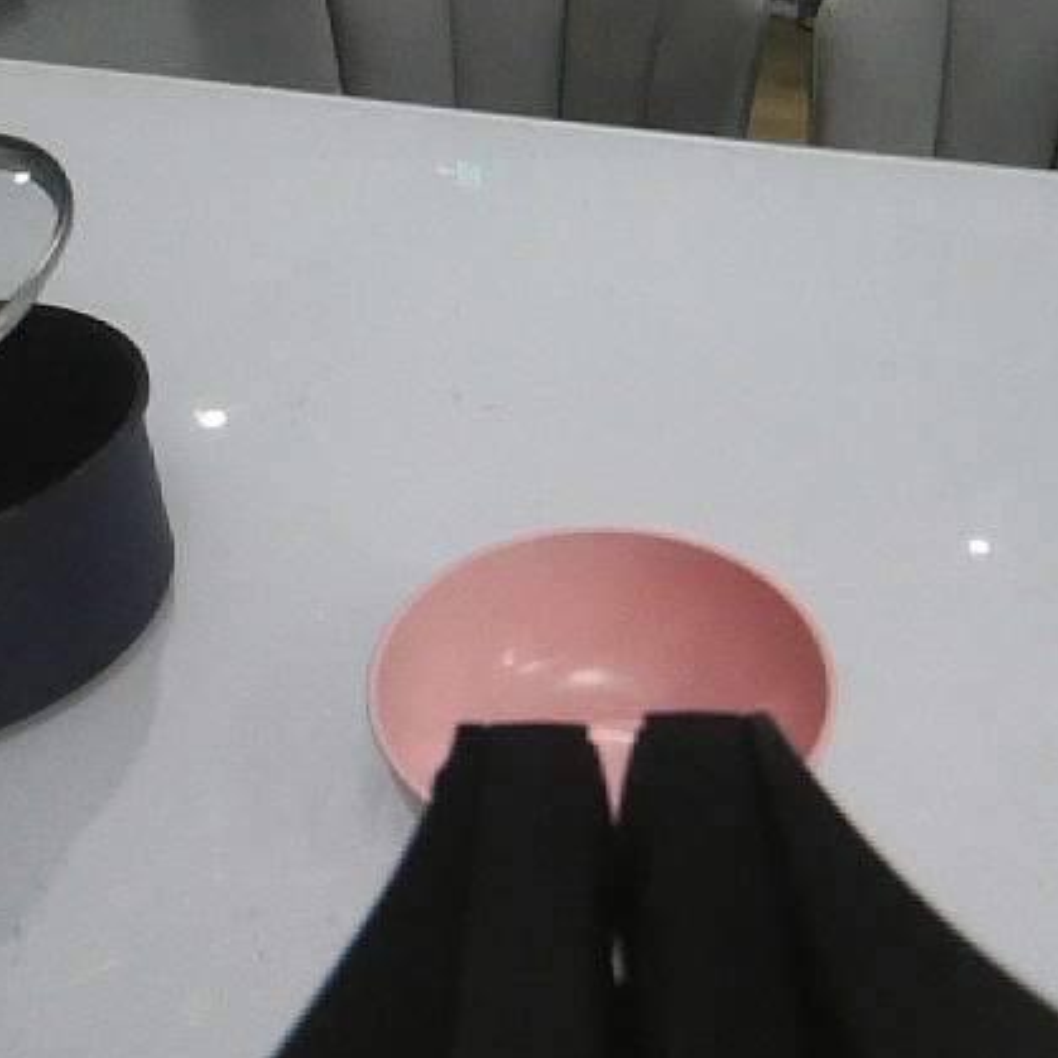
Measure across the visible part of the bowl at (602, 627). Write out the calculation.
Actual size ≈ 13.0 cm
Edges: (372, 665), (829, 665)
Size in pixels = 829 - 372 = 457 px
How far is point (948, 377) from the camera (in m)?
0.609
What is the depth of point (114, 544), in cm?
42.3
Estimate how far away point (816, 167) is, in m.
0.842
